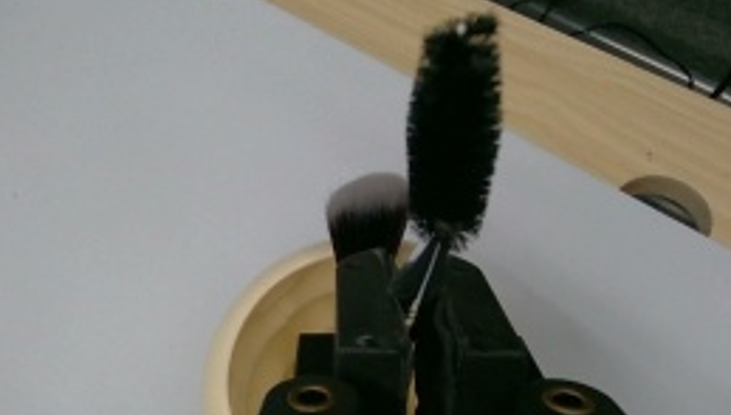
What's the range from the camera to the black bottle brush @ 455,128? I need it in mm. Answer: 87 mm
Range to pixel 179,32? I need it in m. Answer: 0.41 m
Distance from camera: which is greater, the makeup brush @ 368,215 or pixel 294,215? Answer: pixel 294,215
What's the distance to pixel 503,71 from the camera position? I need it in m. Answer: 0.39 m
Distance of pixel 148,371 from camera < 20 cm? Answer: no
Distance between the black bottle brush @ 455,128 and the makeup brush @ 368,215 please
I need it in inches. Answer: 4 in
